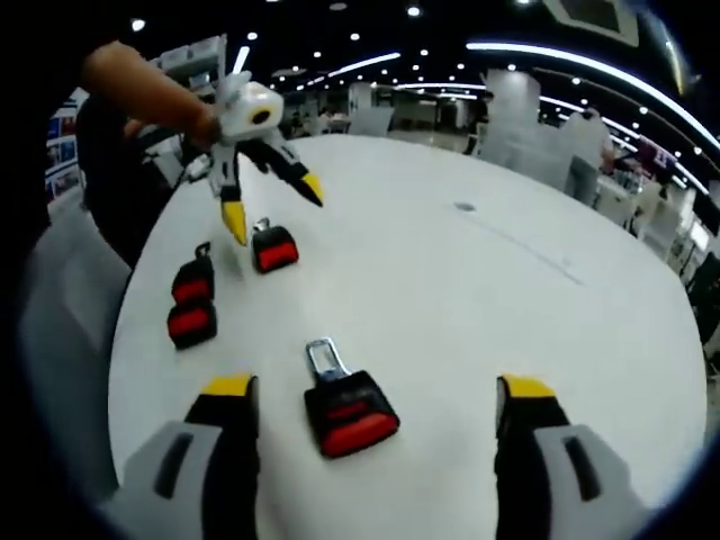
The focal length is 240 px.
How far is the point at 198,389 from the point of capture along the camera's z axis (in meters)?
0.141

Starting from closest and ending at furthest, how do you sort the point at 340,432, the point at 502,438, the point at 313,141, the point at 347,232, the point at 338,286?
the point at 502,438 < the point at 340,432 < the point at 338,286 < the point at 347,232 < the point at 313,141

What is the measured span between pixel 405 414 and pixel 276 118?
1.048ft

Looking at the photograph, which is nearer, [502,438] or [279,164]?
[502,438]

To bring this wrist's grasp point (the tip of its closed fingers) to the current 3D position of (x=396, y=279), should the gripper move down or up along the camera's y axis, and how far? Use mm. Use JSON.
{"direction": "up", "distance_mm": 58}

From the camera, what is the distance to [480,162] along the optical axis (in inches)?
32.65

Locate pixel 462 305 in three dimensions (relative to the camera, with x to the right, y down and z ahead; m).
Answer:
(0.092, 0.029, 0.218)

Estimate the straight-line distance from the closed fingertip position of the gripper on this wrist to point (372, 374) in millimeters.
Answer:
41

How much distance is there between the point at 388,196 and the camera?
0.443m

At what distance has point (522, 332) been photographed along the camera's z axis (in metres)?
0.187

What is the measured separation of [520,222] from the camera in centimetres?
37.8

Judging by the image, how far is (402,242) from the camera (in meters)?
0.308

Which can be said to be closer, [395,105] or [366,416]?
[366,416]

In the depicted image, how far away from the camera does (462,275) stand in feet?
0.834

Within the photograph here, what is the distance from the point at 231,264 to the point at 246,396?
238mm

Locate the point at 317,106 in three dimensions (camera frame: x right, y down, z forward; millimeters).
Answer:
(-1346, -4472, 5017)

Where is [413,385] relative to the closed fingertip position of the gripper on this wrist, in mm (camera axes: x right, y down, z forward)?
(28, 18, 32)

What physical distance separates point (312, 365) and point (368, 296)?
0.292ft

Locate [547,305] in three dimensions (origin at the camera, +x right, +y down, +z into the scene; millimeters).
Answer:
(201, 34, 211)

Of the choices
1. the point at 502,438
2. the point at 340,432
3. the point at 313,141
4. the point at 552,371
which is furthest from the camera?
the point at 313,141

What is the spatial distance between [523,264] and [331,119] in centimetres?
524.5

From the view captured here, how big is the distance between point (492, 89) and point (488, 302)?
18.254 feet

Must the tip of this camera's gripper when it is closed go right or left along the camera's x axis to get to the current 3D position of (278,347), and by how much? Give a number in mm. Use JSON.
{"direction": "left", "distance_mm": 79}

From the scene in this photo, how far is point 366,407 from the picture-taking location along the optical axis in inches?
4.61

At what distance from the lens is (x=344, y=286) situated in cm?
24.1

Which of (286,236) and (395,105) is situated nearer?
(286,236)

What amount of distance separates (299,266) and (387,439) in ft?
0.675
